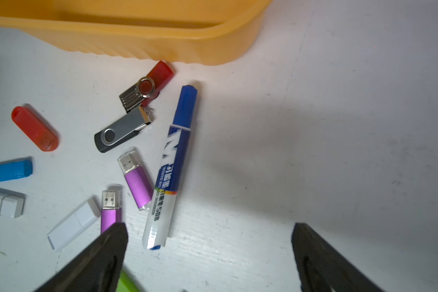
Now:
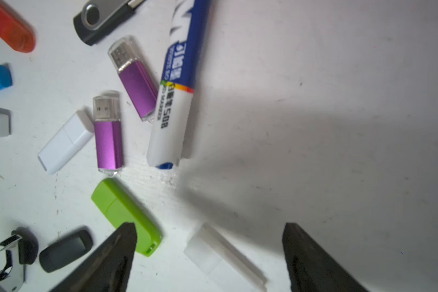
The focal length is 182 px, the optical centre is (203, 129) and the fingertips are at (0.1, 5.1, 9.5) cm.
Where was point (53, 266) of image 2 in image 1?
out of view
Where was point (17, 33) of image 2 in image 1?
[47, 138]
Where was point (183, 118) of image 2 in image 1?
[170, 211]
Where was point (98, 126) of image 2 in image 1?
[104, 212]
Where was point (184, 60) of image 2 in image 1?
[171, 175]
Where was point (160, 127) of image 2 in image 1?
[153, 220]
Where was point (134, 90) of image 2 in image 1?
[135, 187]
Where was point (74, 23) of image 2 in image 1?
[94, 138]
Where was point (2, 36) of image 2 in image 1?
[33, 139]
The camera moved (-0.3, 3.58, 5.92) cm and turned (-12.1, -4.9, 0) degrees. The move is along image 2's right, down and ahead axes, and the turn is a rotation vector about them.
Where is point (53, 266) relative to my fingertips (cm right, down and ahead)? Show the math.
Match in image 1: out of view, so can't triangulate
Depth ≈ 14.7 cm
Right of the camera ≈ -12.1 cm
Down from the camera ≈ 10.3 cm
From the fingertips = (right, down, depth) - fingertips = (-12.1, 10.3, 14.7) - (0.1, 5.1, 9.5) = (-12.2, 5.2, 5.2) cm
If I closed now, would that point be between the fingertips? no
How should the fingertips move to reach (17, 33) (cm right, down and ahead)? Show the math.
Match in image 1: (47, 138)
Lens distortion: small, but non-square pixels can throw off triangulation
Depth ≈ 13.5 cm
Right of the camera ≈ -13.8 cm
Down from the camera ≈ -6.7 cm
From the fingertips = (right, down, depth) - fingertips = (-13.8, -6.7, 13.5) - (0.1, 5.1, 9.5) = (-13.9, -11.8, 4.0) cm
If I closed now, would that point be between the fingertips? no
